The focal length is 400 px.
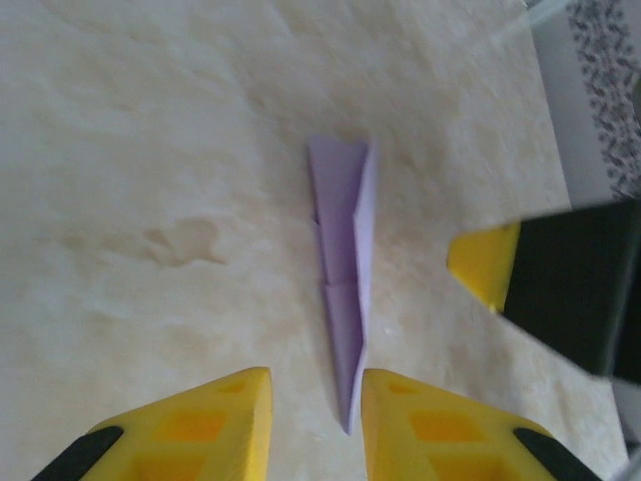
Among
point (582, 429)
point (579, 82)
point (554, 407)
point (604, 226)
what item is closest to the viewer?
point (604, 226)

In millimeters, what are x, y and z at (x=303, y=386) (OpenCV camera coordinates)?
(-6, 85, 236)

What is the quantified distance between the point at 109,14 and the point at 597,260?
251 mm

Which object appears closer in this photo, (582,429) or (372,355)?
(372,355)

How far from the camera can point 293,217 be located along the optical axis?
258mm

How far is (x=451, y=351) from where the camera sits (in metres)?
0.331

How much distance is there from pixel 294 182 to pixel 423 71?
22.7 centimetres

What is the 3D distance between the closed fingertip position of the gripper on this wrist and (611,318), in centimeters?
9.6

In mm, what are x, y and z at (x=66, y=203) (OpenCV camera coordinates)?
(-113, -18, 178)

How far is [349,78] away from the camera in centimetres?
32.2

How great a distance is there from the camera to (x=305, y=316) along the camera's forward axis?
248mm

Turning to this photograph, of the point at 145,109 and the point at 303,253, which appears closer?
the point at 145,109

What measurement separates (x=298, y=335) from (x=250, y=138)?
0.414 feet

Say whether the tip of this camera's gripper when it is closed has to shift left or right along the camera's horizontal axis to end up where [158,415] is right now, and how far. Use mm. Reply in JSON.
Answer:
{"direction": "left", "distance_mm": 28}

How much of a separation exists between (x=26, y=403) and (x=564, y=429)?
496 mm

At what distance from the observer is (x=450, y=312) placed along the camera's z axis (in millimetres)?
342

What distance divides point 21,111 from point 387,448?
20.3 cm

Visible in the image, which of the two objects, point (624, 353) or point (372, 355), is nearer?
point (624, 353)

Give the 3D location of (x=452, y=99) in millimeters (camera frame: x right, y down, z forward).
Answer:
(150, -156, 424)

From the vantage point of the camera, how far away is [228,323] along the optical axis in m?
0.215

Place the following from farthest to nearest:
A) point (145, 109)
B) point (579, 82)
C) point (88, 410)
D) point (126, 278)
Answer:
1. point (579, 82)
2. point (145, 109)
3. point (126, 278)
4. point (88, 410)

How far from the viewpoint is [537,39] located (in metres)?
0.704

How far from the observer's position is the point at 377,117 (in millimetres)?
335

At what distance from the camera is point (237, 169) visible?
0.783ft

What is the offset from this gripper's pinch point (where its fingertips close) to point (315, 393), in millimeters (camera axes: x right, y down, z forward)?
(0, 57, 146)

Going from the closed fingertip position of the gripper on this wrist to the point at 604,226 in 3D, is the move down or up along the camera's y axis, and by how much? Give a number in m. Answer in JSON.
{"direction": "up", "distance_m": 0.040}

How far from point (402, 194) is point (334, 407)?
7.07 inches
